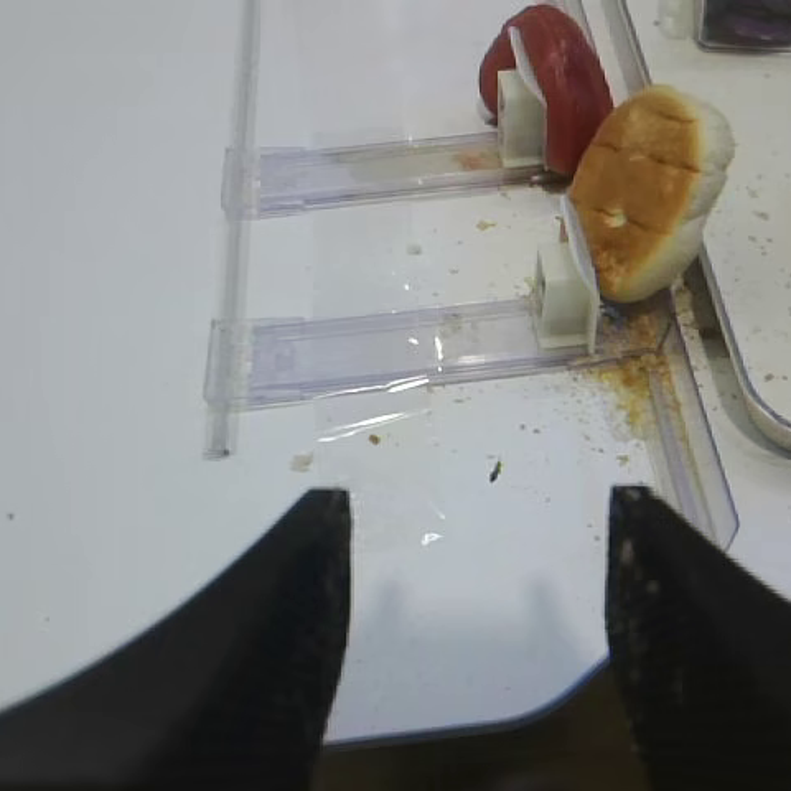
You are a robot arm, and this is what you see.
Query: quick check: the bun at 648,180 left or right of the tool tip
Result: The answer is right.
Query: How far past the fingertips, in the pointing direction, is the bun at 648,180 in centimetres? A rough figure will do.
Result: Close to 23 cm.
Query: up or down in the cam view to aim at the bun at 648,180
Result: The gripper should go up.
